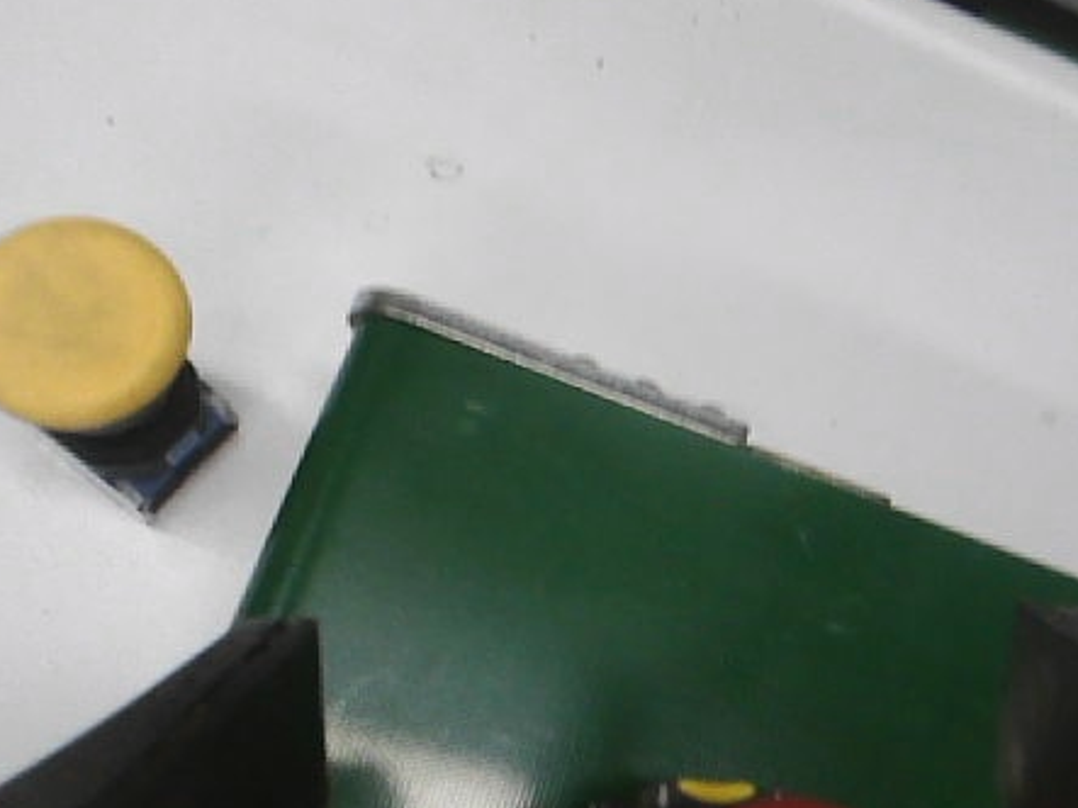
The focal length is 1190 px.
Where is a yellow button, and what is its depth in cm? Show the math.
Position in the image: (74, 310)
Opposite edges: (71, 217), (71, 429)
Span in pixels = 429 - 217 = 212 px
Real span ≈ 3.8 cm
Distance from the camera = focal length * real span / span in pixels = 1190 * 3.8 / 212 = 21.3 cm
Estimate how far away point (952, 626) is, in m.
0.237
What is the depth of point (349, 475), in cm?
21.8
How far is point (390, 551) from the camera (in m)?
0.215
